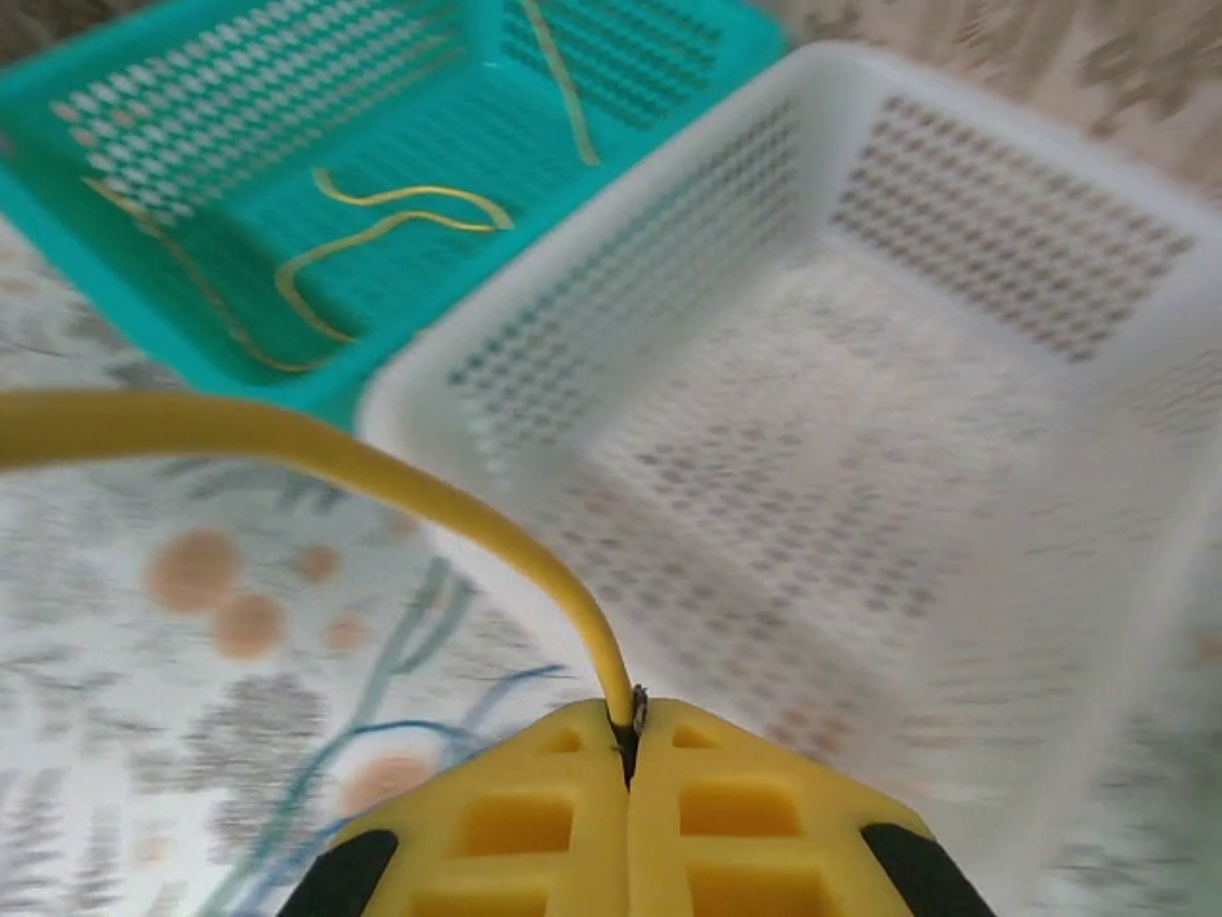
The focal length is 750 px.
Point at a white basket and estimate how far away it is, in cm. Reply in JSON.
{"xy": [850, 392], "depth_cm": 40.5}
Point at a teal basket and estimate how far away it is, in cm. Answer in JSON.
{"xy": [205, 106], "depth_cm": 41.7}
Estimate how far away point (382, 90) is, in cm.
49.4
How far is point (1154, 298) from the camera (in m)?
0.368
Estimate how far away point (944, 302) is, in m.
0.434
